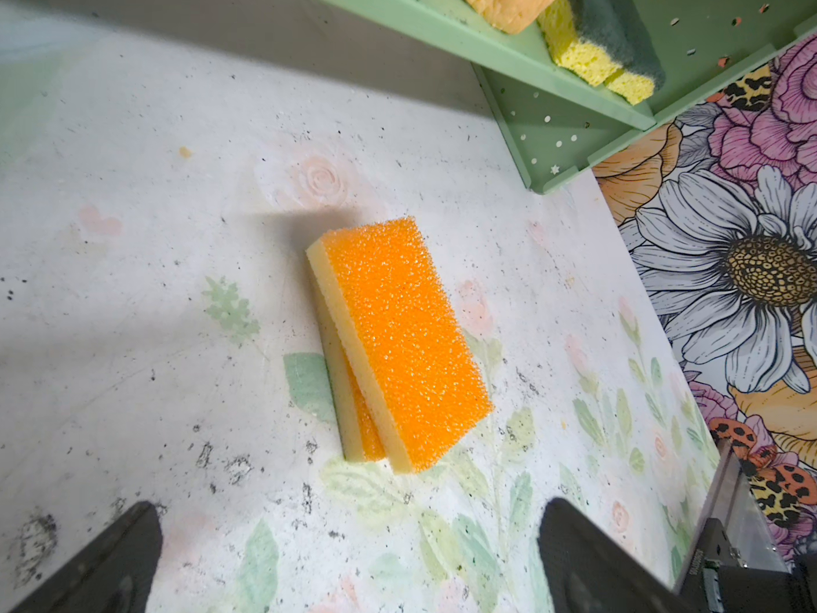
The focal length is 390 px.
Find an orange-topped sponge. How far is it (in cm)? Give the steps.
Pixel: (419, 379)
Opposite edges: (354, 228), (448, 449)
Apparent size = sqrt((448 - 354)**2 + (449 - 228)**2) = 240 px
Physical size ~ 11.3 cm
Depth = focal length * physical size / apparent size = 390 * 11.3 / 240 = 18.4 cm
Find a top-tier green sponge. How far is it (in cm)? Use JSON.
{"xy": [596, 36], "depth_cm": 20.2}
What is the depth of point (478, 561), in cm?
23.6
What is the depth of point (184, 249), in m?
0.190
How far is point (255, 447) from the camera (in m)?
0.180
